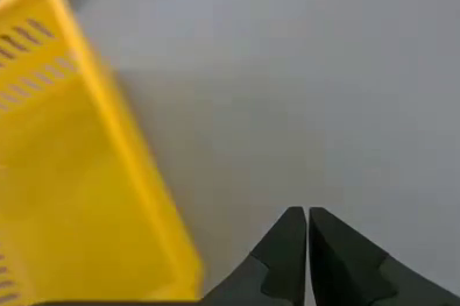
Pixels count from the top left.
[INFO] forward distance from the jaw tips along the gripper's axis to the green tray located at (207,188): not in this picture
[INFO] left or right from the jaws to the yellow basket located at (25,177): left
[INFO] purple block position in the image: no purple block in view
